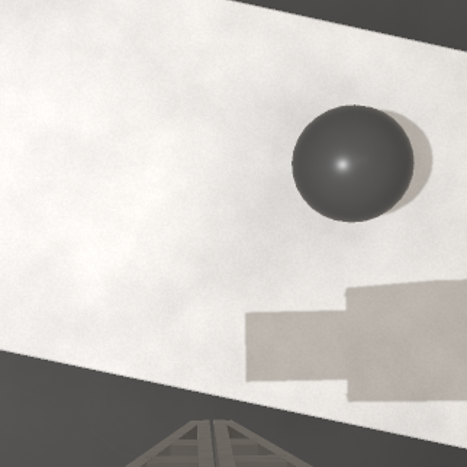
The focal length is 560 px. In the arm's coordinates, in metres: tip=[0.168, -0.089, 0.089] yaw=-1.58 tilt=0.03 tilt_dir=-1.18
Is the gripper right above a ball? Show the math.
Ball: at (353, 163)
Where the gripper would land: (199, 356)
Error right in the picture ≈ 0.046 m
Error up in the picture ≈ 0.068 m
Picture right, in the arm's axes = (cos(yaw), sin(yaw)) = (cos(-1.58), sin(-1.58)) = (-0.009, -1.000)
Picture up, in the arm's axes = (-sin(yaw), cos(yaw)) = (1.000, -0.009)
Move = error right × picture right + error up × picture up = 0.046 × (-0.009, -1.000) + 0.068 × (1.000, -0.009) = (0.068, -0.047) m
Goal = tip + move = (0.168, -0.089) + (0.068, -0.047) = (0.236, -0.136) m
Length of the move = √(0.068² + (-0.047)²) = 0.083 m
Lined up (within 0.02 m)? 0.083 ≥ 0.02, so no
